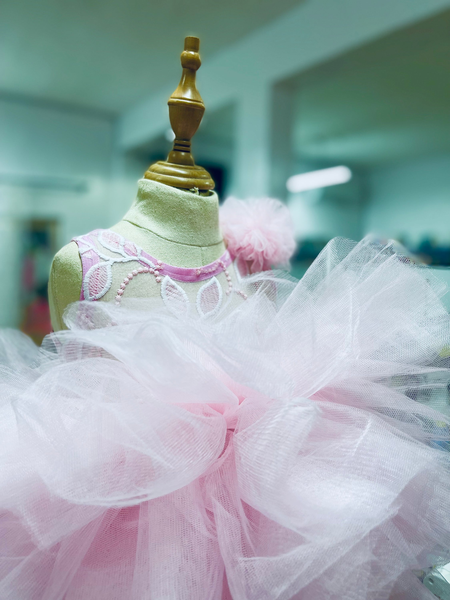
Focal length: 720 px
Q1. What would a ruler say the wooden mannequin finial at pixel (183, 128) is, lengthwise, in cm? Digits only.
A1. 16.8

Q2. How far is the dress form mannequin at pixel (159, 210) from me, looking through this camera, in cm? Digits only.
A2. 78.9

